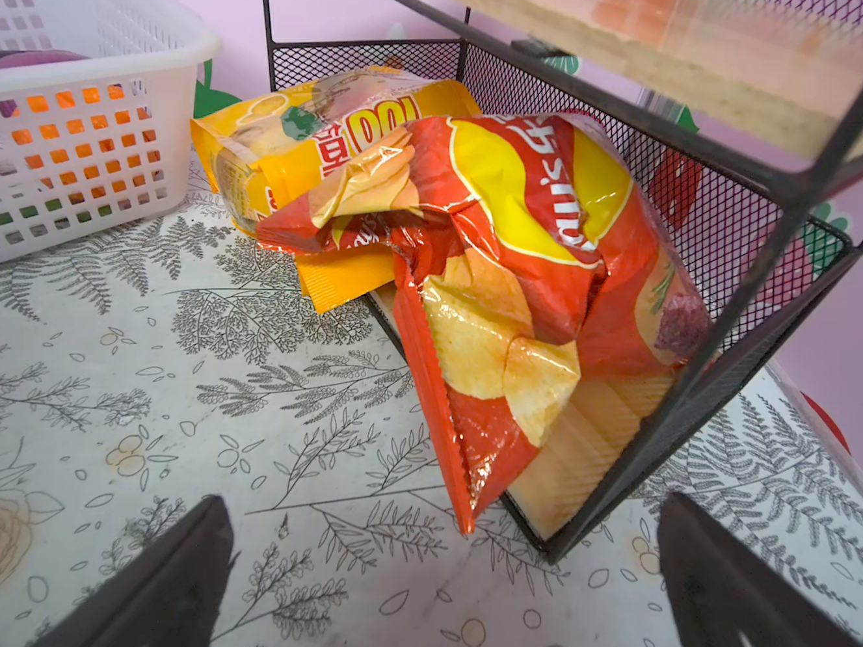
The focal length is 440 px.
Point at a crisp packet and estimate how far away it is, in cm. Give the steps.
Position in the image: (545, 289)
Edge pixels: (393, 131), (574, 390)
Size in pixels = √((574 − 393)² + (390 − 131)²) = 316 px
Physical size ≈ 10.4 cm
Distance from the camera = focal length × physical size / size in pixels = 440 × 10.4 / 316 = 14.5 cm
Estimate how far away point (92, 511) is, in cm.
16.6
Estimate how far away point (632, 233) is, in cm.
16.0
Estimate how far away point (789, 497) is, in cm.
20.9
